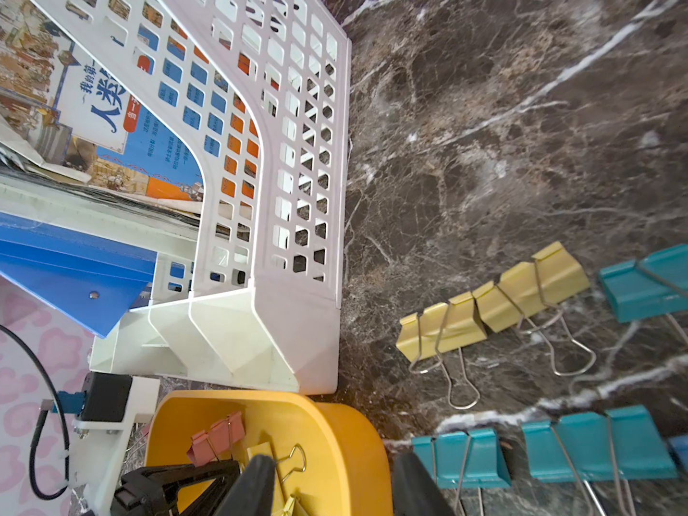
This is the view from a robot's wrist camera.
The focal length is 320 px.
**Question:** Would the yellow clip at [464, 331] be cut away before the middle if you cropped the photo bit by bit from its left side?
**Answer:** no

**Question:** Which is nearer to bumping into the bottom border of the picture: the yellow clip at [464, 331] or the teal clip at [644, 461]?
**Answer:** the teal clip

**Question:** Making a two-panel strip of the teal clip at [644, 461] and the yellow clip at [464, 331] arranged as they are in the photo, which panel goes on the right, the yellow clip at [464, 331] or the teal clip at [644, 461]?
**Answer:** the teal clip

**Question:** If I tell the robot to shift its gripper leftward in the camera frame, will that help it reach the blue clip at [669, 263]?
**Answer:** no

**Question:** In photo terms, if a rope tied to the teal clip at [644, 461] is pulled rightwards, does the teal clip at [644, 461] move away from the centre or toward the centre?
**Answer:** away from the centre

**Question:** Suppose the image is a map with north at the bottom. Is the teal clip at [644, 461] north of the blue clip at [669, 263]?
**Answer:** yes

